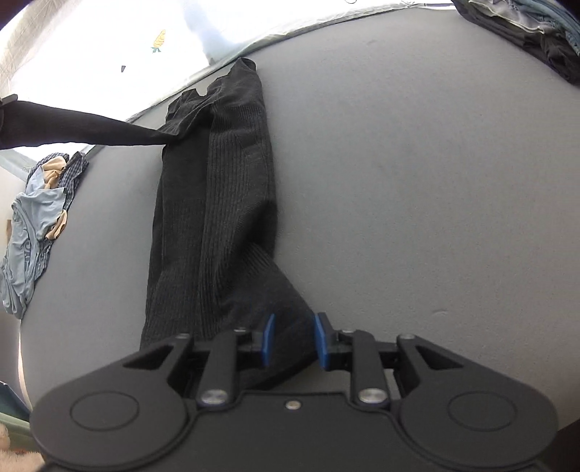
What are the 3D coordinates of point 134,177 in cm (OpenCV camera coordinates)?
(-30.9, -14.2, 43.5)

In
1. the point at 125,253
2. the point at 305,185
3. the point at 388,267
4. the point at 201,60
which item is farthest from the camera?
the point at 201,60

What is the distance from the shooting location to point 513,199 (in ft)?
0.634

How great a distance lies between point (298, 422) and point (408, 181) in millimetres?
244

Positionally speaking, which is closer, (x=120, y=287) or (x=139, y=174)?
(x=120, y=287)

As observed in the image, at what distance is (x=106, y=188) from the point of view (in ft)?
1.567

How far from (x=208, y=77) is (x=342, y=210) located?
0.554m

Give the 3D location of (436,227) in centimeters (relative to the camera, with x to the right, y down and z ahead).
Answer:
(12.2, -2.1, 21.2)

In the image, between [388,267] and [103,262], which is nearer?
[388,267]

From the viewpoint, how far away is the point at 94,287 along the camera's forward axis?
34.4 centimetres

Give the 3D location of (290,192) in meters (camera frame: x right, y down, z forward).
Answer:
(-0.005, -0.063, 0.282)

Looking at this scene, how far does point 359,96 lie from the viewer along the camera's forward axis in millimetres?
322

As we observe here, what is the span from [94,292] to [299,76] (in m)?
0.493

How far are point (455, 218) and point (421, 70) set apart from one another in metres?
0.277

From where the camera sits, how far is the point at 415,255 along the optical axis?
208 millimetres

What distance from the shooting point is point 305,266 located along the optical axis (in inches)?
9.41

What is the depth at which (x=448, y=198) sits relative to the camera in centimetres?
21.9

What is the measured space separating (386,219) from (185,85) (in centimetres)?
62.4

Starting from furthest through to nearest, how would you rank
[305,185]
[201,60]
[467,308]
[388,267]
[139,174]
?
1. [201,60]
2. [139,174]
3. [305,185]
4. [388,267]
5. [467,308]

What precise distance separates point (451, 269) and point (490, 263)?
0.037 m

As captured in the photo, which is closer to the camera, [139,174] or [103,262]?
[103,262]

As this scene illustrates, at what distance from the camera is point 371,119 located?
293 millimetres

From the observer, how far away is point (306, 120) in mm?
329
